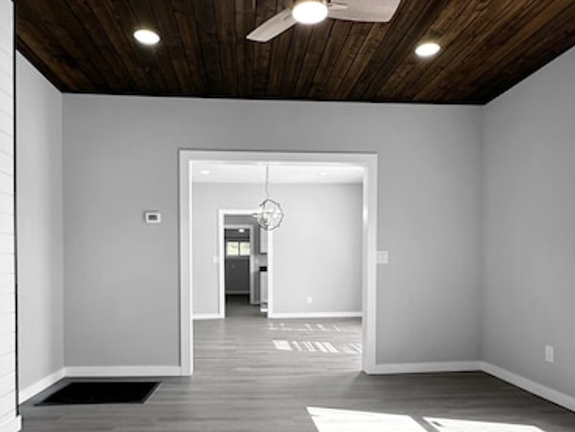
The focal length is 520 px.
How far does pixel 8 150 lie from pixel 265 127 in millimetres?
2370

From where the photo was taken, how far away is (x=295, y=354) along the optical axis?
233 inches

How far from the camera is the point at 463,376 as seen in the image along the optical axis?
15.3 feet

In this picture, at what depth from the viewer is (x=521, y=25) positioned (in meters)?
3.46

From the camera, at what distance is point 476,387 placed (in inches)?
168

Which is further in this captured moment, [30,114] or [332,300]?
[332,300]

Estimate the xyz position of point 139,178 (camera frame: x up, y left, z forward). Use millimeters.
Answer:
(334, 1387, 5040)

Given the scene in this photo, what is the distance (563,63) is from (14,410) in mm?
4494

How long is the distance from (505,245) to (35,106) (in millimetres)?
4201

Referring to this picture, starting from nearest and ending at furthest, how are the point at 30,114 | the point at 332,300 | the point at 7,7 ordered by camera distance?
the point at 7,7, the point at 30,114, the point at 332,300

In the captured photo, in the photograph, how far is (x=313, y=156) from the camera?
5082 millimetres

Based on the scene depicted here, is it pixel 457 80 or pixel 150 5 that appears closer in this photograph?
pixel 150 5

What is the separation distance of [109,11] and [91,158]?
1923 mm

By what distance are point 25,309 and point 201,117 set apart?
7.52 feet

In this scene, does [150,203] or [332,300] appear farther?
[332,300]

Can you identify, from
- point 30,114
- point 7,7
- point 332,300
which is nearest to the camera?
point 7,7

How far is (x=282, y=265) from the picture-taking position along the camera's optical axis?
32.6 feet

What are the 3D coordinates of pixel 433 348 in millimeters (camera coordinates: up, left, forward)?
(-1323, -1461, 4996)

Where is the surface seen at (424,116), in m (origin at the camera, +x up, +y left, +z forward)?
(0.97, -1.36, 5.19)

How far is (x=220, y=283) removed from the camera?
1013cm

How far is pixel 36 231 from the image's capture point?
437cm

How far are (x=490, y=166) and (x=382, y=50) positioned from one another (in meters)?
1.83

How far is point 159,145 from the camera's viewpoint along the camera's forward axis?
508 cm
